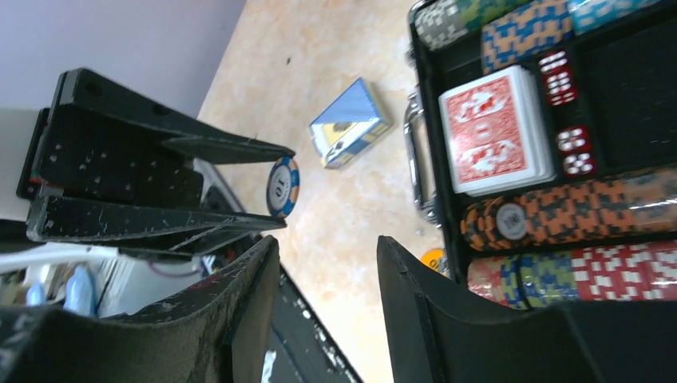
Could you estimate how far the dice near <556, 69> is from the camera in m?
0.251 metres

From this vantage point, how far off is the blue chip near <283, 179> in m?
0.215 metres

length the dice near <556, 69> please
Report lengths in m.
0.039 metres

